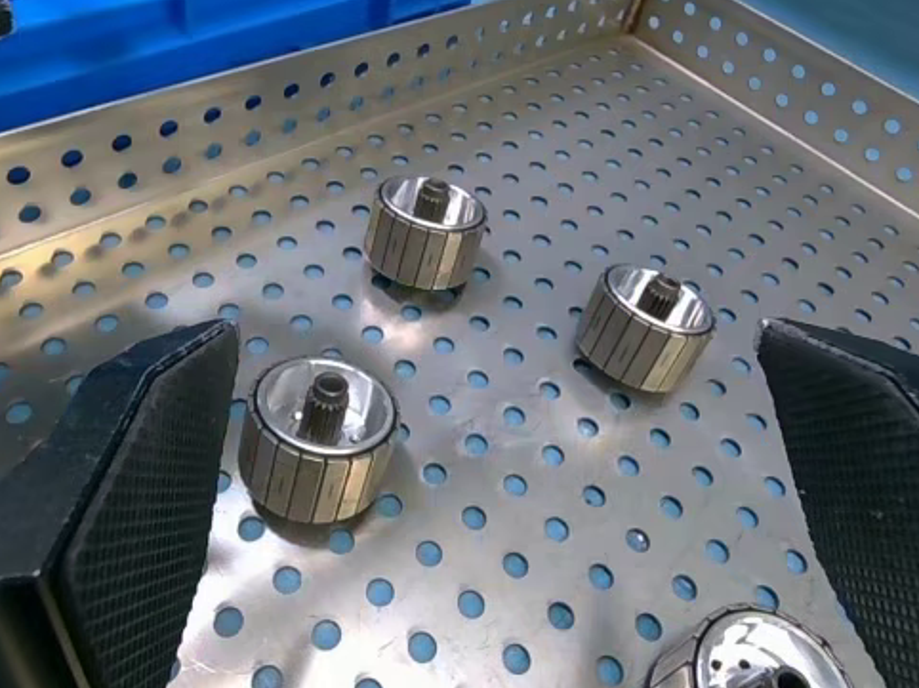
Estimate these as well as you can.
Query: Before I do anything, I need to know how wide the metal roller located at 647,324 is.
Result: About 1.3 inches, judging by the image.
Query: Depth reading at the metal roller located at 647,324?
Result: Close to 8.1 inches.
